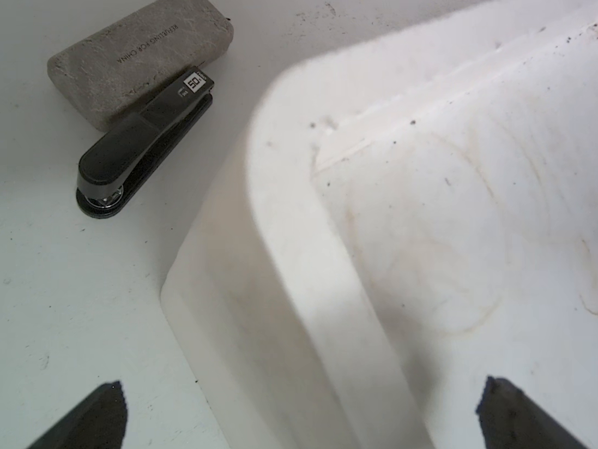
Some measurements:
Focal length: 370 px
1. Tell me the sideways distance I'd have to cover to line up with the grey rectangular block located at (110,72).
Approximately 16.5 centimetres left.
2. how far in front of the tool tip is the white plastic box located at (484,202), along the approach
5.8 centimetres.
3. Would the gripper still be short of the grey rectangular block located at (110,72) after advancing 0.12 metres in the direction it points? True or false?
True.
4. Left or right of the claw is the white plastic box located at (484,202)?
Hmm, right.
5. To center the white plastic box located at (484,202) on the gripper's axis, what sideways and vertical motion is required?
The gripper should go 6.6 centimetres right and 2.4 centimetres up.
